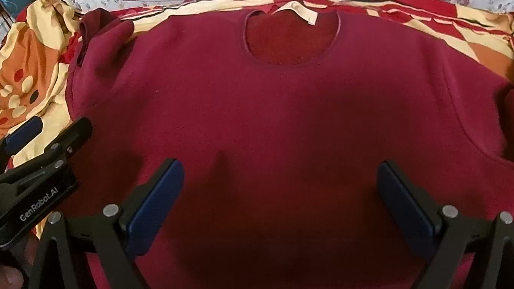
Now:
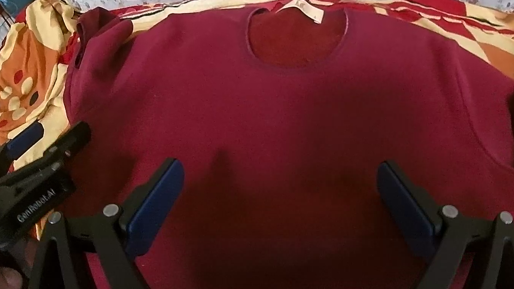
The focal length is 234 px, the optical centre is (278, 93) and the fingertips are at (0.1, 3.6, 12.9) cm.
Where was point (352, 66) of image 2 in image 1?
[343, 64]
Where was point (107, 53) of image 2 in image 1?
[108, 52]
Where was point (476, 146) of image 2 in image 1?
[464, 139]
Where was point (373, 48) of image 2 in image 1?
[364, 48]
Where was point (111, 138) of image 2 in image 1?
[111, 136]
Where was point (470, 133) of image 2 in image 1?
[458, 126]
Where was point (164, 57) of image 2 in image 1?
[164, 56]
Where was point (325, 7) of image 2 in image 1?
[319, 9]
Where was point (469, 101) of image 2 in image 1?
[456, 96]
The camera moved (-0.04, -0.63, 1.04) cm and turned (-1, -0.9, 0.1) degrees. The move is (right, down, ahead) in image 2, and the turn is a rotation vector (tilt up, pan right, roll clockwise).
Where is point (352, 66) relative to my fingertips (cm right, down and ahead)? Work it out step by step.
Same point in image 1: (343, 64)
Lens distortion: small
With the camera's turn undone = (343, 64) rotated by (1, 0.9, -0.1) degrees = (347, 60)
Shift in y = 60 - 66 = -6 px, too small to triangulate
Depth ≈ 17.9 cm
Right of the camera ≈ 5.9 cm
Down from the camera ≈ -2.2 cm
From the fingertips = (right, down, depth) - fingertips = (5.9, -2.2, 17.9) - (0.1, 3.6, 12.9) = (5.8, -5.8, 5.0) cm
Between the fingers? no
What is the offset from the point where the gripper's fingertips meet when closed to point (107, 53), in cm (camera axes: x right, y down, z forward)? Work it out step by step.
Same point in image 1: (108, 52)
Lens distortion: too large to triangulate
Depth ≈ 21.6 cm
Right of the camera ≈ -20.1 cm
Down from the camera ≈ -4.7 cm
From the fingertips = (right, down, depth) - fingertips = (-20.1, -4.7, 21.6) - (0.1, 3.6, 12.9) = (-20.2, -8.3, 8.7) cm
Between the fingers? no
